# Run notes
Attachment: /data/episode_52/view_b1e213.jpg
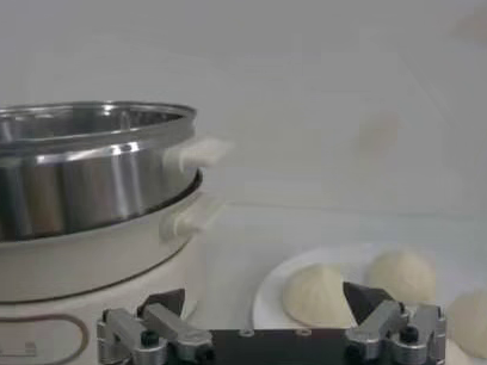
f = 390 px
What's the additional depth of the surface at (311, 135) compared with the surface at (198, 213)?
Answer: 34.3 cm
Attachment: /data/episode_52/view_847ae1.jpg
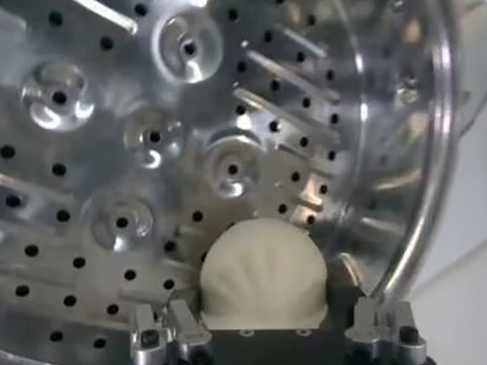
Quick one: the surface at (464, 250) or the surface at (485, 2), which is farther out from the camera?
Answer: The surface at (464, 250)
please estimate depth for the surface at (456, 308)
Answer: 50.4 cm
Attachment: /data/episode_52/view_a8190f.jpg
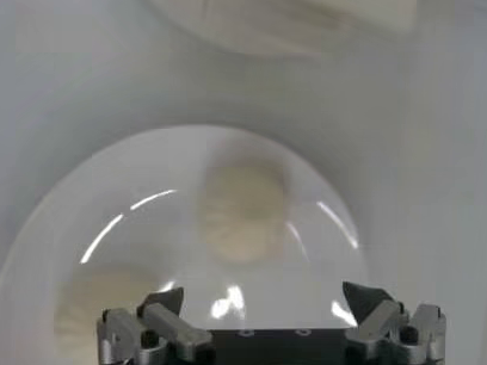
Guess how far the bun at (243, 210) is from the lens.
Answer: 35.6 cm
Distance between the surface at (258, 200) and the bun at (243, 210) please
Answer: 1.6 cm
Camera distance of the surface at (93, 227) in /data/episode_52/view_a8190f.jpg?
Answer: 31.4 cm
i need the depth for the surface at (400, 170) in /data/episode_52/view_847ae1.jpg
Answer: 23.5 cm
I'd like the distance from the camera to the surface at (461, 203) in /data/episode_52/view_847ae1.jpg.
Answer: 54.5 cm
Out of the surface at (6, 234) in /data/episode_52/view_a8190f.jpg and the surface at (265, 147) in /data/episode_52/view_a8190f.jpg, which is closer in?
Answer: The surface at (6, 234) in /data/episode_52/view_a8190f.jpg
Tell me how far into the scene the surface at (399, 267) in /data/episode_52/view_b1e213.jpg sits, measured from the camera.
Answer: 47.3 cm
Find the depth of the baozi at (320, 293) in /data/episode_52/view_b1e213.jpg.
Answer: 42.2 cm
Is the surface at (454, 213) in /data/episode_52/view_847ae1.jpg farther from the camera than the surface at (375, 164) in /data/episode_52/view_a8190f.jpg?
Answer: Yes
